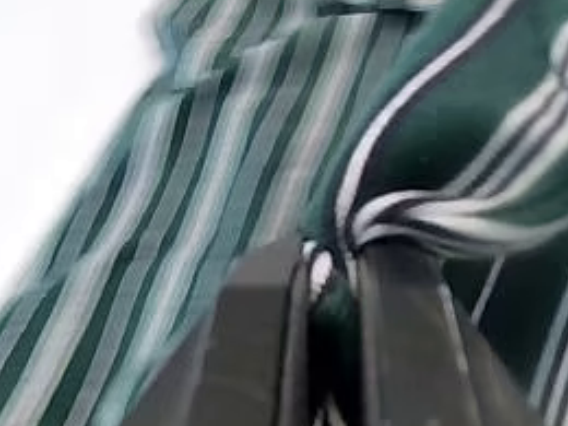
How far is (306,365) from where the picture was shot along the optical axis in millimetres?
70

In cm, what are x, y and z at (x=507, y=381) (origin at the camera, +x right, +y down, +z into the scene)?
(2.3, 1.7, 6.7)

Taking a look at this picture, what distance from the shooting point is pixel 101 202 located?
0.910 ft

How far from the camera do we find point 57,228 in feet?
0.908

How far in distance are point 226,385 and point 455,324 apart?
0.026 m

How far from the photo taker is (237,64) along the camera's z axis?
0.983ft

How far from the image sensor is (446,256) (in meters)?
0.090

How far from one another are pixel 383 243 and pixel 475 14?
4.3 cm

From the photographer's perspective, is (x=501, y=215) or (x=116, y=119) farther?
(x=116, y=119)

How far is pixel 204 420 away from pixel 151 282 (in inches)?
7.33

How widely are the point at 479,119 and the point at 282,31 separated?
225 mm

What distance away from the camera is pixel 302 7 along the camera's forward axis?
315 mm

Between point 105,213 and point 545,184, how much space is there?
8.26 inches

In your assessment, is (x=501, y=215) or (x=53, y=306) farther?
(x=53, y=306)

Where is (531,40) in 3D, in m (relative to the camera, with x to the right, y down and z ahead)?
(0.039, -0.027, 0.100)

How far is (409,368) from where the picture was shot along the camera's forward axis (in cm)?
6.6

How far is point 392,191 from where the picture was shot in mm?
93

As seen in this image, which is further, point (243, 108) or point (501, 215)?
point (243, 108)

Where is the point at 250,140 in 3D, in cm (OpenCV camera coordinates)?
(-1.4, -3.0, 27.1)

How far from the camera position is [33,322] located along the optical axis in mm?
248

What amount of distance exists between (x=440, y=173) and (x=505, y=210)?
0.011m
